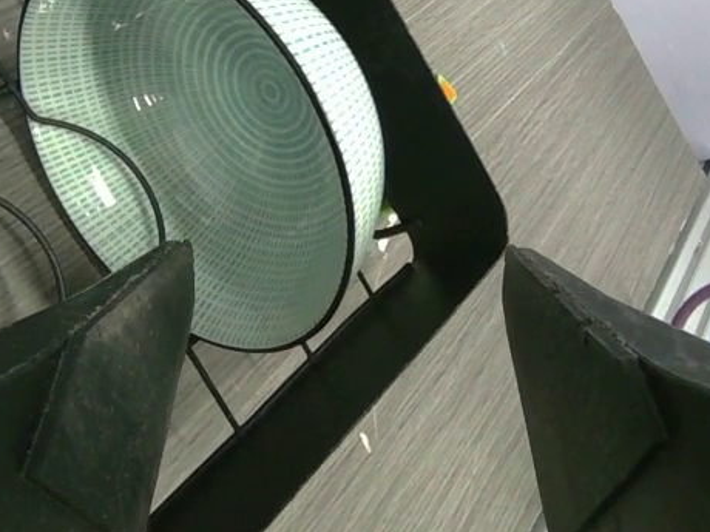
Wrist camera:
how far is the pale green grid-patterned bowl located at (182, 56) away from the gripper tips
A. 5 inches B. 3 inches
B
